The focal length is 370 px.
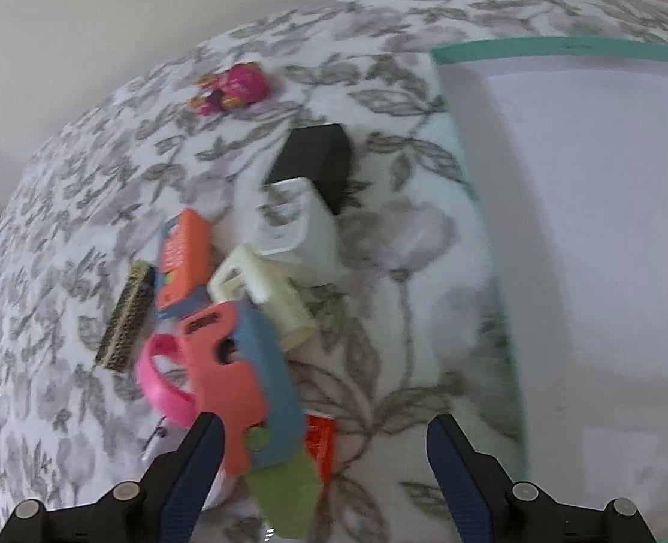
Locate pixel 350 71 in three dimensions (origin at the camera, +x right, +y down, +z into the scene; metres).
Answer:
(0.015, -0.169, 0.276)

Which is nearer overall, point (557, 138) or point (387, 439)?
point (387, 439)

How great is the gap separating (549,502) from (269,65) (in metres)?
0.389

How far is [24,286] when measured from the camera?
364 mm

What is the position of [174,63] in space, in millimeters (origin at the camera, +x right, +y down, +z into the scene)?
(-226, -313, 443)

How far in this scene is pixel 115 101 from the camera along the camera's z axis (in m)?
0.486

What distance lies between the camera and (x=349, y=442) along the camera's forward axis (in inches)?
6.28

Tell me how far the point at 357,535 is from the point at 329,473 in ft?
0.111

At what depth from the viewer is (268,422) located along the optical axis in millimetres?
134

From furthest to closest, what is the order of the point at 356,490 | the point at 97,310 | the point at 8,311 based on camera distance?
1. the point at 8,311
2. the point at 97,310
3. the point at 356,490

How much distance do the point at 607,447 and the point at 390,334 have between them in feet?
0.393

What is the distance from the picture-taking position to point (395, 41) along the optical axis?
0.278 metres

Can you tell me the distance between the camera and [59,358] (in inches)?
10.52

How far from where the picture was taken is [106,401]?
22.4 cm

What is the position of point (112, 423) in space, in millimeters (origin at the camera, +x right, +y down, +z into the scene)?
(-160, 104, 214)

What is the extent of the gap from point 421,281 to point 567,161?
11.6cm

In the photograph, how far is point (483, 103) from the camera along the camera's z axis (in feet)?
0.699

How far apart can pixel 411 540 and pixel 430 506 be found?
0.74 inches

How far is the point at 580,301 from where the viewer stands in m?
0.146

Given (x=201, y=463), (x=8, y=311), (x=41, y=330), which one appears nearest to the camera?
(x=201, y=463)

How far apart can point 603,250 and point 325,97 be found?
0.223 meters

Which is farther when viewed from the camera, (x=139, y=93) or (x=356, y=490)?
(x=139, y=93)

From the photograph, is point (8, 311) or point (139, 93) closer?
point (8, 311)
